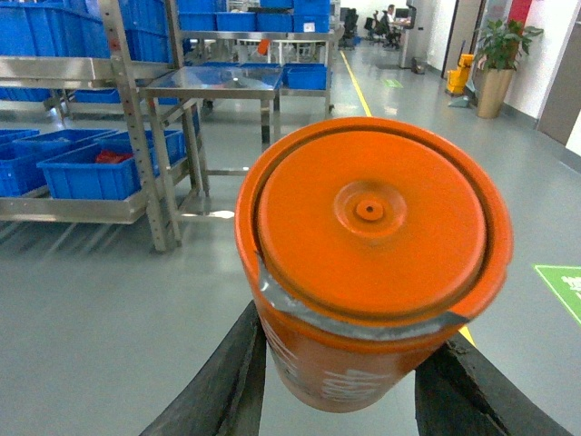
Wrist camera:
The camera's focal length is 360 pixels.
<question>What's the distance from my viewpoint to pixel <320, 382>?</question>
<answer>7.9 centimetres</answer>
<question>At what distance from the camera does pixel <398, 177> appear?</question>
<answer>6.6 centimetres</answer>
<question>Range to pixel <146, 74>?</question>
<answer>155.7 centimetres</answer>
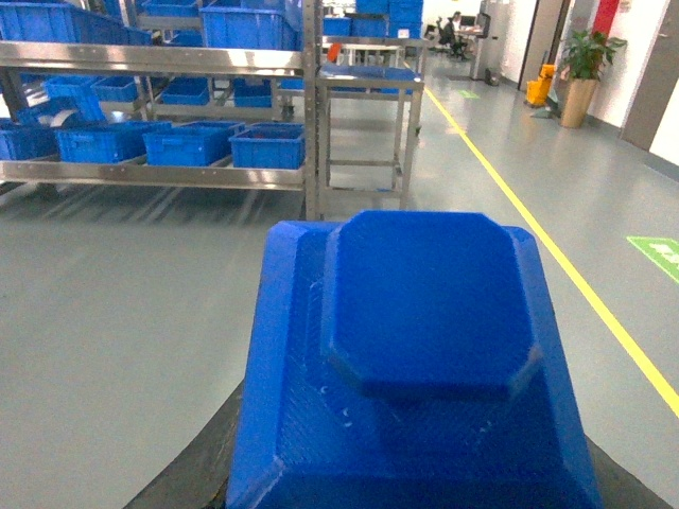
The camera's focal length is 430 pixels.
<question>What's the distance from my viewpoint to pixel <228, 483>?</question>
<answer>6.2 centimetres</answer>
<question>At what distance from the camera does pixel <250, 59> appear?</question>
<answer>187.3 centimetres</answer>
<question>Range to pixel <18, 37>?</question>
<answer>186.6 centimetres</answer>
